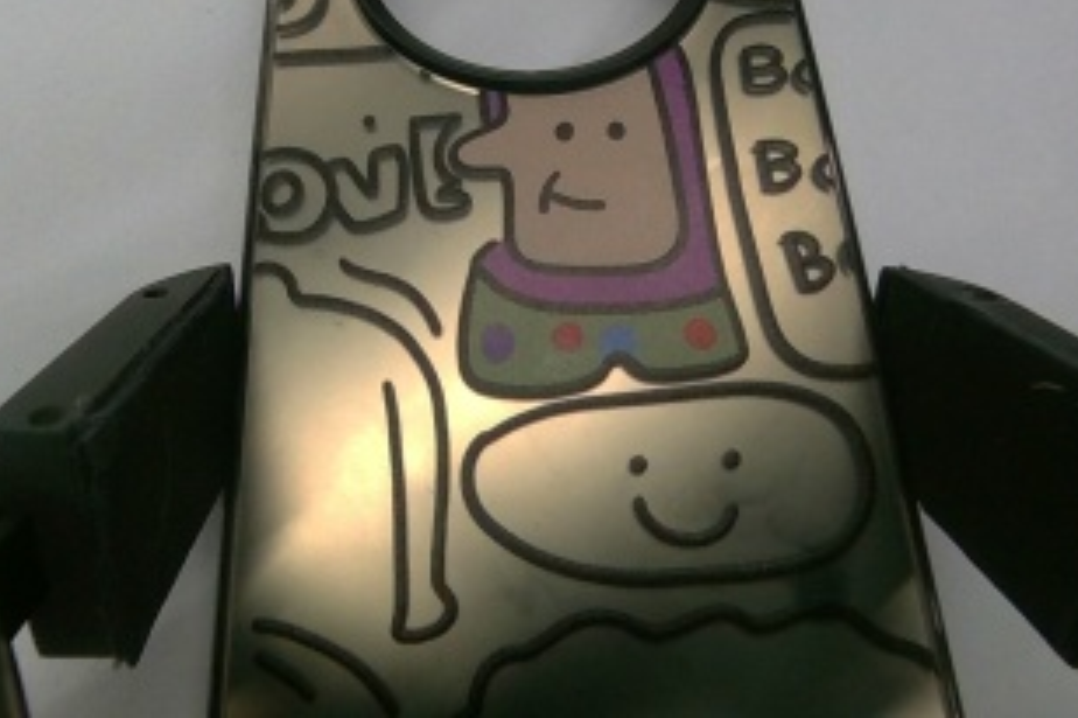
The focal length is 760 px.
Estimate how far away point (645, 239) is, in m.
0.086
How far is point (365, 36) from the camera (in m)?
0.098
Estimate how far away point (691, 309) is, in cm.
8.3
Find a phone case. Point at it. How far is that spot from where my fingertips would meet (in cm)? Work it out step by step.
Where the fingertips would meet: pixel (539, 311), depth ≈ 11.2 cm
Phone case: pixel (572, 516), depth ≈ 7.6 cm
Forward = object depth − fingertip depth = 7.6 − 11.2 = -3.6 cm
Right of the fingertips ≈ 0.0 cm
Down from the fingertips ≈ 2.0 cm
Total distance = √(forward² + right² + down²) = √((-3.6)² + 0.0² + 2.0²) = 4.1 cm
